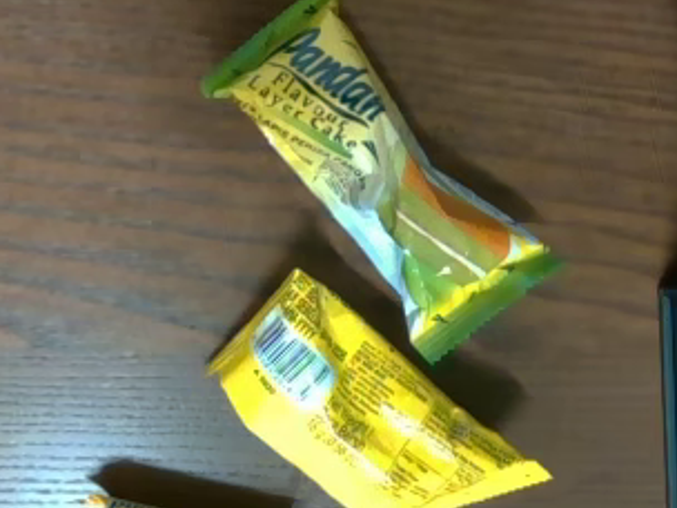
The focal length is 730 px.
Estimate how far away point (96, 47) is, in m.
0.239
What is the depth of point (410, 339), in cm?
26.0
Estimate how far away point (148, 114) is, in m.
0.243
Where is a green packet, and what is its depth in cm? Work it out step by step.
Pixel: (459, 261)
Edges: (263, 27), (489, 317)
Size in pixels = √((489 - 263)² + (317 - 27)²) = 368 px
Physical size ≈ 11.6 cm
Depth = focal length · physical size / size in pixels = 730 · 11.6 / 368 = 23.0 cm
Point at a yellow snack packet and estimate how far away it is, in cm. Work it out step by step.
Pixel: (335, 399)
Edges: (247, 325), (463, 504)
Size in pixels = √((463 - 247)² + (504 - 325)²) = 281 px
Physical size ≈ 9.5 cm
Depth = focal length · physical size / size in pixels = 730 · 9.5 / 281 = 24.7 cm
